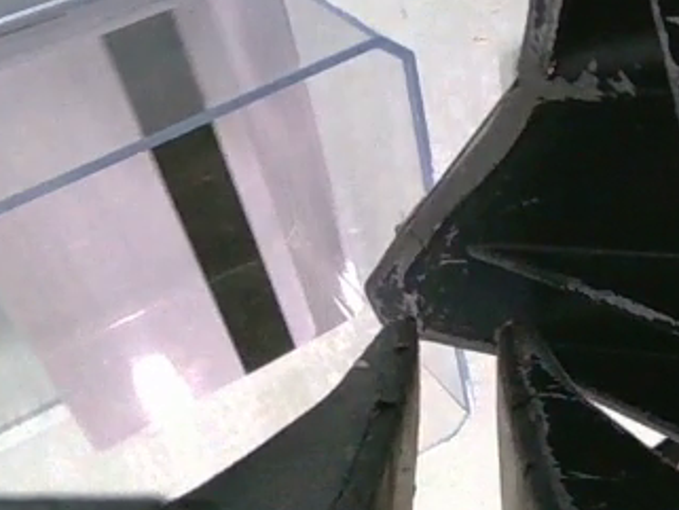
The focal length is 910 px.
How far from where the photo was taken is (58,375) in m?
0.21

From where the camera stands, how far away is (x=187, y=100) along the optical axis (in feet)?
0.57

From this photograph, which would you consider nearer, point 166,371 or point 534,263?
point 534,263

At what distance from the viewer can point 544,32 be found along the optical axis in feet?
0.33

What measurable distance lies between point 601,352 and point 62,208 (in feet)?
0.33

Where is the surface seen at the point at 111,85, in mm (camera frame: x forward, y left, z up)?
(168, 40, 30)

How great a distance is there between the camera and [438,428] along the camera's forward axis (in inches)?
11.47

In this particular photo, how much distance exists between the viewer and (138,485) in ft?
0.80

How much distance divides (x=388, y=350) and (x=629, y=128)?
0.04 m

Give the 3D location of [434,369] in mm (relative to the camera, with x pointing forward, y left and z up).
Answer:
(276, -30, -34)

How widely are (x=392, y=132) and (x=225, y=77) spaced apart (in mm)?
57

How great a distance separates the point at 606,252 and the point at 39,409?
144mm

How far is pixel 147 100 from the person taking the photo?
0.17m

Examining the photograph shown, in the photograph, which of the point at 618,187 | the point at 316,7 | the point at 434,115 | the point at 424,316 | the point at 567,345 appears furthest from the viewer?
the point at 434,115

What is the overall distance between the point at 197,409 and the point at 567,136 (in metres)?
0.15

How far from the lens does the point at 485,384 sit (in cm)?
29.0

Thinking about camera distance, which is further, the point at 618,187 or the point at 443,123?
the point at 443,123

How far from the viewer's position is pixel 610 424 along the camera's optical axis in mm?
95

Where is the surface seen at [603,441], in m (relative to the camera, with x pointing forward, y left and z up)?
(0.090, -0.027, -0.019)

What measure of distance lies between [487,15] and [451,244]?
0.09m

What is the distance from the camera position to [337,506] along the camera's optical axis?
78mm

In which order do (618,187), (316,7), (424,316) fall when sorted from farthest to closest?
(316,7)
(424,316)
(618,187)

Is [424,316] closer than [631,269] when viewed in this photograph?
No
